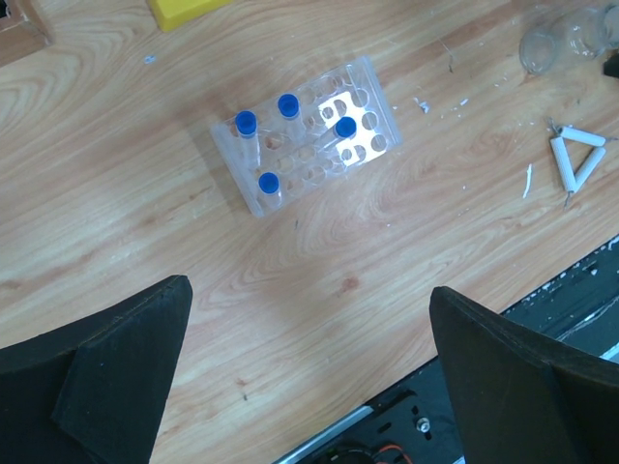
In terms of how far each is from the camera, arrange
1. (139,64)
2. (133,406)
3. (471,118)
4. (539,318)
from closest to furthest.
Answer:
(133,406) < (139,64) < (471,118) < (539,318)

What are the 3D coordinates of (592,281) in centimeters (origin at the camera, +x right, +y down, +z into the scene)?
(31.2, 5.5, 45.6)

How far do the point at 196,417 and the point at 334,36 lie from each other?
1.138 ft

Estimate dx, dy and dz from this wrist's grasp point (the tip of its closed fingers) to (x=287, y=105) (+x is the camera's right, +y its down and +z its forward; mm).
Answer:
(-13, -99, 113)

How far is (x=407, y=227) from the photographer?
0.39 metres

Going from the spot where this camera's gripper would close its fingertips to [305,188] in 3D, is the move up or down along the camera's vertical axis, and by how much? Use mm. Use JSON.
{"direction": "up", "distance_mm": 57}

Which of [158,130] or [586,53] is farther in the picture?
[586,53]

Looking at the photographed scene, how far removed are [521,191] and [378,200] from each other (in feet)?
0.51

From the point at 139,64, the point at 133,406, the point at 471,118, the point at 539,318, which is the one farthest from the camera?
the point at 539,318

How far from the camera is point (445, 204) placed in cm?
39.6

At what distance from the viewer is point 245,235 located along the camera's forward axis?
1.154ft

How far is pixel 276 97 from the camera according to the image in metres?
0.33

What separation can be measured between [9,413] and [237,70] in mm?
312

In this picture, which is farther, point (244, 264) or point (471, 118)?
point (471, 118)

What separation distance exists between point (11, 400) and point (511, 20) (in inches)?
17.98

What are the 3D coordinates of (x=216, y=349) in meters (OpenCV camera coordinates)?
(-0.081, 0.101, 0.359)

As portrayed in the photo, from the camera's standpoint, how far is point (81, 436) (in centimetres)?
8.1

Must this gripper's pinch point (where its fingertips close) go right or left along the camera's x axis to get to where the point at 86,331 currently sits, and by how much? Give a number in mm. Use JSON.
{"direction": "left", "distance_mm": 49}

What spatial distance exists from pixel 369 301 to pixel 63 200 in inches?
10.58

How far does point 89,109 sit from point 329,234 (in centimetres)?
21.2

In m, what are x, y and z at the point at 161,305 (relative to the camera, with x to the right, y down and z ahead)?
(-0.043, 0.021, 0.121)

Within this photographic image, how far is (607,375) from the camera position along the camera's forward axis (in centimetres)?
7.1

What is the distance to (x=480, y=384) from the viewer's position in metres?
0.10

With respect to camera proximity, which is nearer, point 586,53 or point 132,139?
point 132,139

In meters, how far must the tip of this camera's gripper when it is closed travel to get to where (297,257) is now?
0.22

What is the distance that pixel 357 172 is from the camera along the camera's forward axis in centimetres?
37.0

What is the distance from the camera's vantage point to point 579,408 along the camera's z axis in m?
0.07
